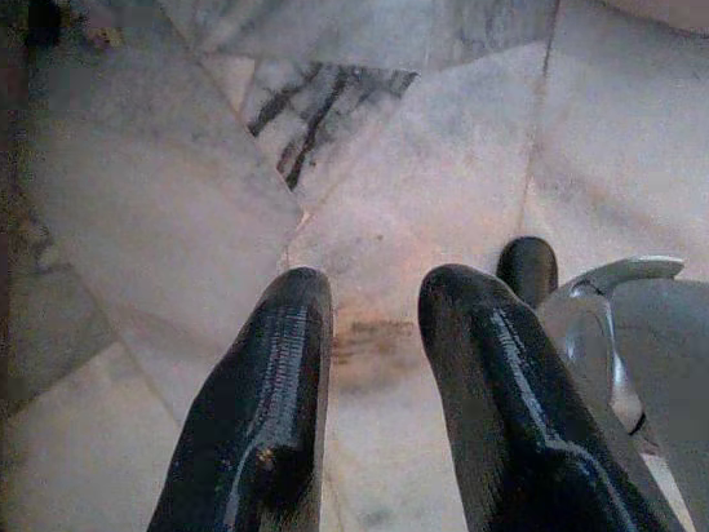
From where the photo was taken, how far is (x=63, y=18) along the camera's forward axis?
64.6 cm

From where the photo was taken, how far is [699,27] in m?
0.56

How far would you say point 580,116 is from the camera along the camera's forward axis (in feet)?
2.04

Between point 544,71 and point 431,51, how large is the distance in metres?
0.14

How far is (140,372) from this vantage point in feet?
2.23

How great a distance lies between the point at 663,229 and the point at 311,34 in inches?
18.93

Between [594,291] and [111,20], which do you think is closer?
[594,291]

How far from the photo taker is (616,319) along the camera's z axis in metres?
0.28

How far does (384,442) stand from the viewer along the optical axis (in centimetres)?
65.5

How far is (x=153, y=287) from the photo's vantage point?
66.9 centimetres

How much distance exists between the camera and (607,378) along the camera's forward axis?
29.5cm

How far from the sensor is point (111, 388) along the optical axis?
68.4cm

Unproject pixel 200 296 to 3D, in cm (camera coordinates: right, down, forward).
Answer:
(-19.5, 3.8, 66.5)

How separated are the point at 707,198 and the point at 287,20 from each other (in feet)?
1.78

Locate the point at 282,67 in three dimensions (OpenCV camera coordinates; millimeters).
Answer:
(-90, -245, 642)

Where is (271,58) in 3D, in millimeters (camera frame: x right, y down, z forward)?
(-102, -257, 643)

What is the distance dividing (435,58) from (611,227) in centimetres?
29.0

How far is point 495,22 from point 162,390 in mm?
617

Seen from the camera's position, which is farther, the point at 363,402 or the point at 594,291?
the point at 363,402

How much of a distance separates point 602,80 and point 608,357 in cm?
44.7
